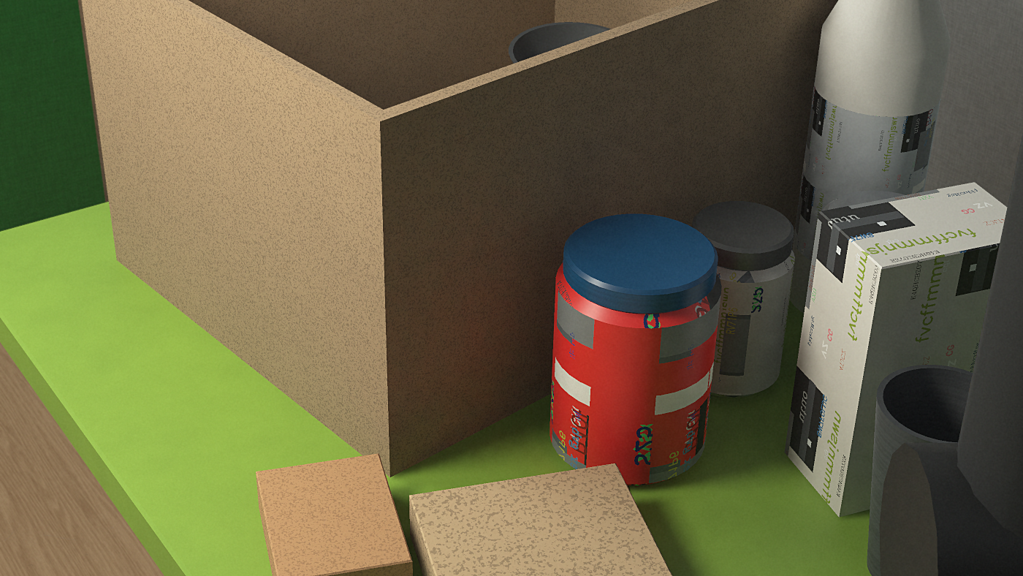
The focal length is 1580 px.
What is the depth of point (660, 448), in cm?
85.9
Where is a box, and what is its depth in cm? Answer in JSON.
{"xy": [884, 320], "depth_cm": 79.2}
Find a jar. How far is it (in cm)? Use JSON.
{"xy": [634, 346], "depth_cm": 82.0}
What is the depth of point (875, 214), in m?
0.816
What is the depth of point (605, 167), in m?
0.893
